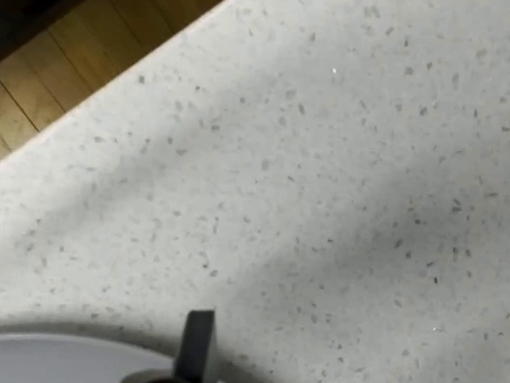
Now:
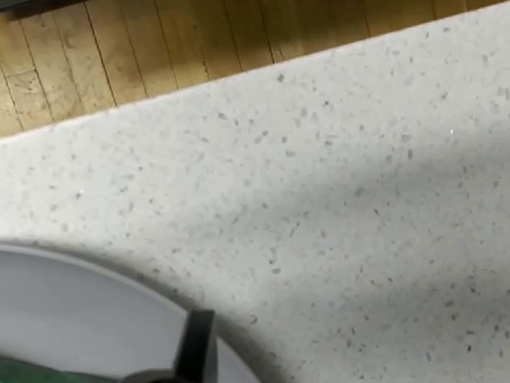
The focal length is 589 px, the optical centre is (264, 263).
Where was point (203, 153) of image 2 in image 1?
[94, 182]
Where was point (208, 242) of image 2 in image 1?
[135, 269]
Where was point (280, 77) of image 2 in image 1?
[141, 78]
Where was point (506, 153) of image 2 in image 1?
[398, 73]
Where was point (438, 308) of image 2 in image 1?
[389, 251]
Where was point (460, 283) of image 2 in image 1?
[401, 219]
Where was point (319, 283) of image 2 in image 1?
[260, 269]
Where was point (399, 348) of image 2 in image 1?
[365, 305]
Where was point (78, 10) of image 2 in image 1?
out of view
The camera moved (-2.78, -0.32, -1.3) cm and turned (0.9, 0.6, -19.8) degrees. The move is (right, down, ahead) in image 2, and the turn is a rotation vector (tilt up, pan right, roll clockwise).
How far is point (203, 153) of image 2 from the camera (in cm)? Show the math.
In image 1: (94, 182)
Lens distortion: small
With the camera's turn undone = (94, 182) rotated by (-0.9, -0.6, 19.8) degrees = (124, 137)
Disparity in x = 124 - 203 = -79 px
Pixels from centre = 124 - 264 = -140 px
Depth = (focal length * move right - pixels from centre * move ahead) / disparity = (589 * (-2.78) - (-140) * (-1.3)) / (-79) = (-1637.42 - 182) / (-79) = -1819.42 / (-79) = 23.0 cm
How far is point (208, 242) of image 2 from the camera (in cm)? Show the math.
In image 1: (135, 269)
Lens distortion: small
With the camera's turn undone = (135, 269) rotated by (-0.9, -0.6, 19.8) degrees = (133, 233)
Disparity in x = 133 - 208 = -75 px
Pixels from centre = 133 - 264 = -131 px
Depth = (focal length * move right - pixels from centre * move ahead) / disparity = (589 * (-2.78) - (-131) * (-1.3)) / (-75) = (-1637.42 - 170.3) / (-75) = -1807.72 / (-75) = 24.1 cm
